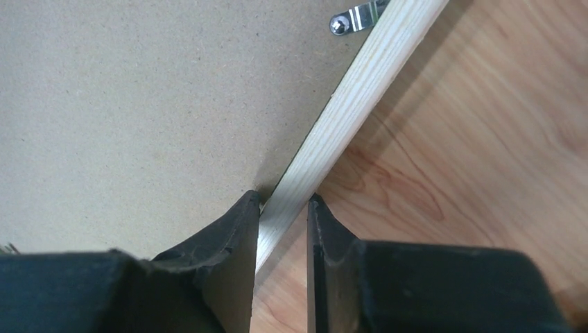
### Give me the depth of the surface at column 415, row 109. (Unit: metres) Number only.
0.119

### i need the depth for the surface at column 569, row 257
(Unit: metres) Number only.
0.122

### What depth would a depth sensor at the camera report for the surface at column 318, row 140, in metres? Number only.
0.124

### Let me know the depth of the surface at column 548, row 237. (Unit: metres) Number only.
0.122

### Estimate the true distance between the surface at column 78, row 200 and the surface at column 415, row 109. (Unit: metres) Number only.
0.220

### how much behind the surface at column 396, row 216 is the surface at column 78, row 200
(Unit: metres) Number only.
0.063

### Estimate how far from the lens the surface at column 448, row 238 is. (Unit: metres) Number only.
0.137

